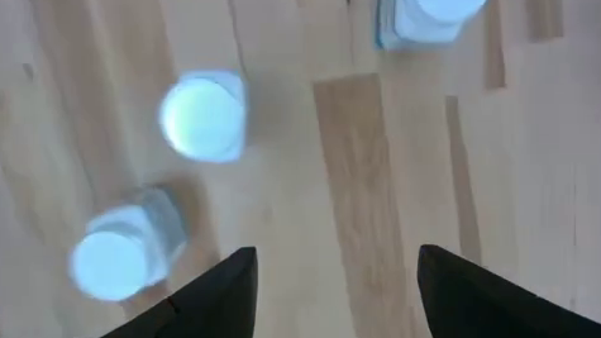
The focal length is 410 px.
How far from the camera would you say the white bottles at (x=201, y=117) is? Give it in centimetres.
19.3 cm.
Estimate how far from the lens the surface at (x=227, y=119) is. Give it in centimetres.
19.4 cm.
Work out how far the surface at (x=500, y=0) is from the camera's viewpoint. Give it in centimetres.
27.3 cm.
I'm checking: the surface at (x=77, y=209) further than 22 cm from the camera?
Yes.
